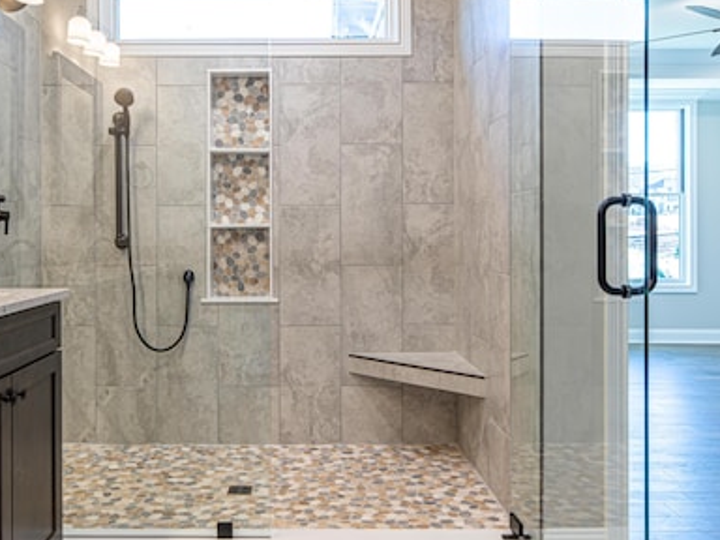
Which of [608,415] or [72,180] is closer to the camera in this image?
[608,415]

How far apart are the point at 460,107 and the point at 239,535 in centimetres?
241

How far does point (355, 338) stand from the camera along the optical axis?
4055 mm

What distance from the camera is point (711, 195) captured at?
8.30 meters

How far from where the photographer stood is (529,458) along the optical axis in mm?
2629

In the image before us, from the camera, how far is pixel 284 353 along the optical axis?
398 centimetres

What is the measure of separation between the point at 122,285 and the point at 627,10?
1927 mm

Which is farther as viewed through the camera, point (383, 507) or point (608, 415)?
point (383, 507)

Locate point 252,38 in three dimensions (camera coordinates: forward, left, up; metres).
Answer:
(2.98, 0.44, 0.94)

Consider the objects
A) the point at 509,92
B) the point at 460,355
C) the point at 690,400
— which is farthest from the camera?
the point at 690,400

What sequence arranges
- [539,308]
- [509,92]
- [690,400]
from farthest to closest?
[690,400]
[509,92]
[539,308]

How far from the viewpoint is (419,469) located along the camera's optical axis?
360 cm

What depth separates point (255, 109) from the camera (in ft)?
10.1

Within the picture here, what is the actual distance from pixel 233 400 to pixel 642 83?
6.03 ft

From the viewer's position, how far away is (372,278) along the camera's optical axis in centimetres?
407

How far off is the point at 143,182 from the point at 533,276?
1.46m

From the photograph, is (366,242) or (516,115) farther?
(366,242)

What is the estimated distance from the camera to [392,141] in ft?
13.3

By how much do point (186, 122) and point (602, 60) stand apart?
153 centimetres

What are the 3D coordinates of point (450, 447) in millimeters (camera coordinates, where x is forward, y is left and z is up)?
(4045, -475, -945)

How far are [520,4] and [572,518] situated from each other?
174 centimetres

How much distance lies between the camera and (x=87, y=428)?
2779 millimetres

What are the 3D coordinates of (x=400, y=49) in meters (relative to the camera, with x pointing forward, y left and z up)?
(4.05, -0.21, 1.18)
